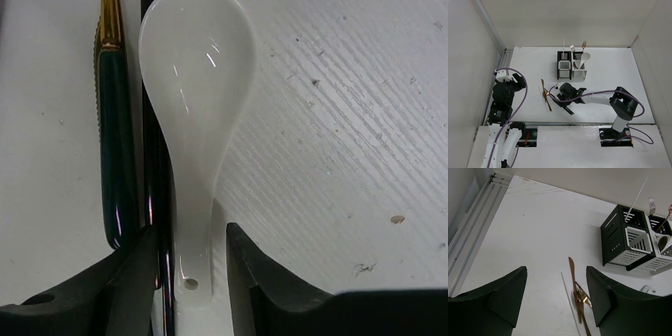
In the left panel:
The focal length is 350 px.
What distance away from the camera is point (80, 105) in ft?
0.482

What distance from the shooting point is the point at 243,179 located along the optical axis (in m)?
0.153

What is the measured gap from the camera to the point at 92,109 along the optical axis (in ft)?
0.483

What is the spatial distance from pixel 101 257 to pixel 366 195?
0.125m

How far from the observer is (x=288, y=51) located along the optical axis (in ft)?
0.461

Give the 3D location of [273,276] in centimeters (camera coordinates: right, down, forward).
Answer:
(1.2, 2.7, 8.7)

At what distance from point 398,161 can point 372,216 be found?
0.084 ft

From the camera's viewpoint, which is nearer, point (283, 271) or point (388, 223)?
point (283, 271)

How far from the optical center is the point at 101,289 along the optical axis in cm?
7.8

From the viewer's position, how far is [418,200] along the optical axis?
0.506 feet

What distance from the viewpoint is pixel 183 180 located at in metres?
0.151

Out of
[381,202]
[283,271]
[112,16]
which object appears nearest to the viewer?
[283,271]

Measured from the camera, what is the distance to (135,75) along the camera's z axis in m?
0.143

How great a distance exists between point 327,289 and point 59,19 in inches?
6.53

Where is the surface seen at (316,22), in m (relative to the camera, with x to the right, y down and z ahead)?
(0.035, -0.055, 0.138)

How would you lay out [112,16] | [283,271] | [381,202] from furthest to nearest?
[381,202]
[112,16]
[283,271]

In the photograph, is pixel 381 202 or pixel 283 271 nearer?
pixel 283 271

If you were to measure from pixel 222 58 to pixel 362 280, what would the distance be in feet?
0.388

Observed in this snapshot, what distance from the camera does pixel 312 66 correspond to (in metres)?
0.142

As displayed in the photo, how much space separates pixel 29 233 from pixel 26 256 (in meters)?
0.013

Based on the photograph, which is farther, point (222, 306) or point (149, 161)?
point (222, 306)

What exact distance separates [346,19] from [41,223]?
0.158 m

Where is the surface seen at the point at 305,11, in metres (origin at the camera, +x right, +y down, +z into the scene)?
(0.031, -0.059, 0.137)
